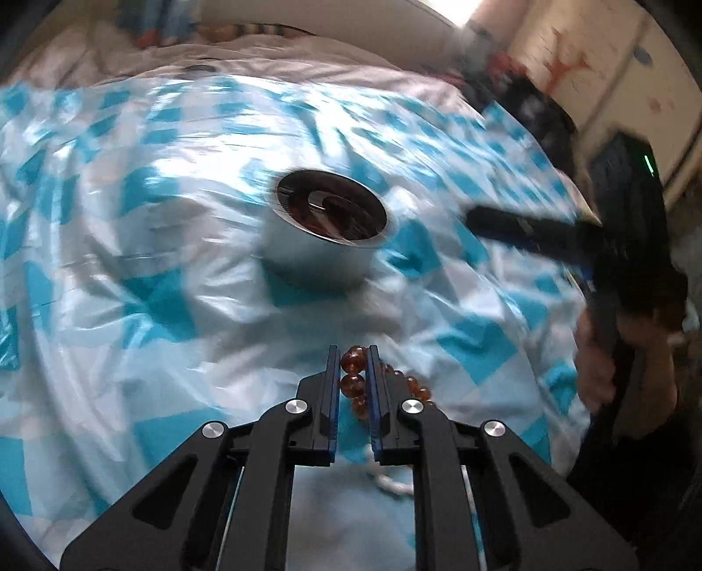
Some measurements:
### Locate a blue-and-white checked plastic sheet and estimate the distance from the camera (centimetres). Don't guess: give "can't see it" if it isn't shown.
(131, 263), 14 centimetres

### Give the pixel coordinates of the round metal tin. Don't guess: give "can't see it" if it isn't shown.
(324, 245)

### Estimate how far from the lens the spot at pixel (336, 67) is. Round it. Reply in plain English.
Close to 57 centimetres.

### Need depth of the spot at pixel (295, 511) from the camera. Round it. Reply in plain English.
Roughly 9 centimetres from the viewpoint.

